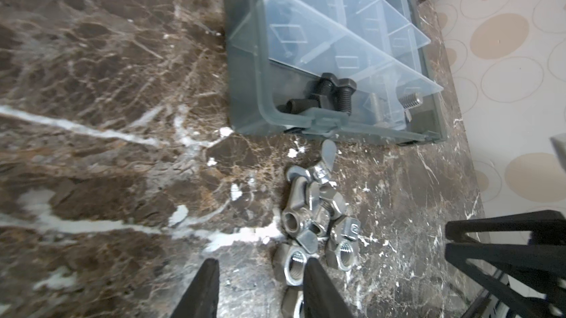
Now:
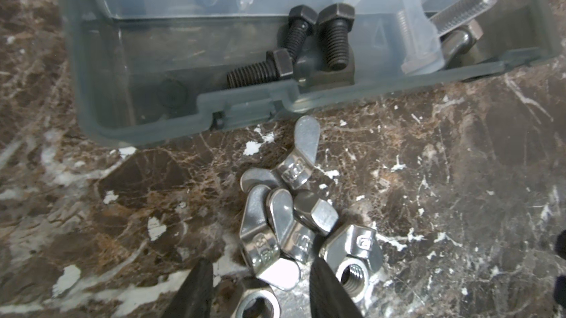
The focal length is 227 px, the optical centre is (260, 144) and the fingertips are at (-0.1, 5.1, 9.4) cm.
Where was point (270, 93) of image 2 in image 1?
[336, 117]
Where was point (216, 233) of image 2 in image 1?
[269, 206]
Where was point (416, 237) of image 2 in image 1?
[374, 239]
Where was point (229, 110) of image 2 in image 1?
[320, 120]
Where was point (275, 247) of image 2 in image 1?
[310, 219]
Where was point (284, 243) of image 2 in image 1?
[314, 218]
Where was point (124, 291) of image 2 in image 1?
[213, 234]
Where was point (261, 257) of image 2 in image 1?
[305, 222]
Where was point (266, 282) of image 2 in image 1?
[300, 244]
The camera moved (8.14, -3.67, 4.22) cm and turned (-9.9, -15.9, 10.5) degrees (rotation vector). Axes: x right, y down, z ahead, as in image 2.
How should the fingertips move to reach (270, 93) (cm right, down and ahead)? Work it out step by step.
Same point in image 1: (336, 117)
Lens distortion: small
Corrected for the turn = (336, 117) rotated by (9.9, 15.9, -10.5) degrees = (409, 46)
Disparity in x = 409 - 270 = 139 px
Pixels from centre = 409 - 260 = 149 px
Depth = (focal length * move right - pixels from centre * move ahead) / disparity = (227 * 8.14 - 149 * 4.22) / 139 = (1847.78 - 628.78) / 139 = 1219 / 139 = 8.8 cm
Right of the camera ≈ 0.4 cm
Down from the camera ≈ -1.8 cm
Offset = (right, down, depth) - fingertips = (0.4, -1.8, 8.8) - (-0.1, 5.1, 9.4) = (0.5, -6.9, -0.6) cm
Between the fingers? no
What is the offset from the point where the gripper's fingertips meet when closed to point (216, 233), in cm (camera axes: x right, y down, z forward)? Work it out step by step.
Same point in image 1: (269, 206)
Lens distortion: small
Corrected for the turn = (269, 206) rotated by (9.9, 15.9, -10.5) degrees = (341, 159)
Disparity in x = 341 - 216 = 125 px
Pixels from centre = 341 - 260 = 81 px
Depth = (focal length * move right - pixels from centre * move ahead) / disparity = (227 * 8.14 - 81 * 4.22) / 125 = (1847.78 - 341.82) / 125 = 1505.96 / 125 = 12.0 cm
Right of the camera ≈ -2.3 cm
Down from the camera ≈ 4.5 cm
Offset = (right, down, depth) - fingertips = (-2.3, 4.5, 12.0) - (-0.1, 5.1, 9.4) = (-2.2, -0.6, 2.6) cm
Between the fingers? no
